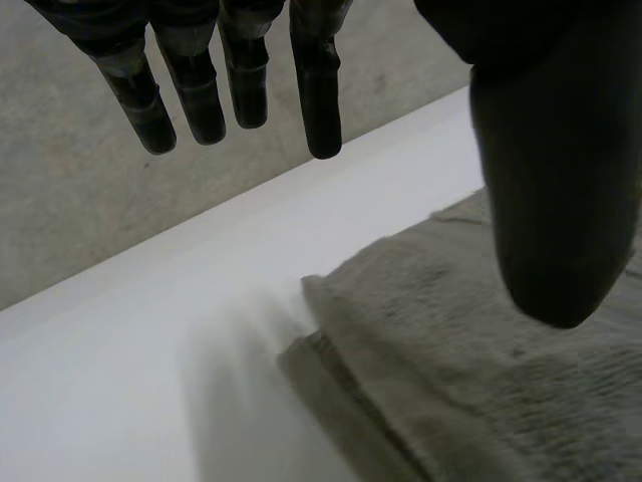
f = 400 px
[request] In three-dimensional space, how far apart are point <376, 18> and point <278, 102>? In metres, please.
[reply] ~0.231m
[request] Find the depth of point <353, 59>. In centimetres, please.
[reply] ~67.1cm
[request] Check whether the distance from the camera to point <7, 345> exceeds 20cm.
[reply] yes
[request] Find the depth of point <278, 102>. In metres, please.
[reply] ~0.635m
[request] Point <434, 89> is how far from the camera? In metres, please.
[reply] ~0.754m
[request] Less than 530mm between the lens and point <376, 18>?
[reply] no
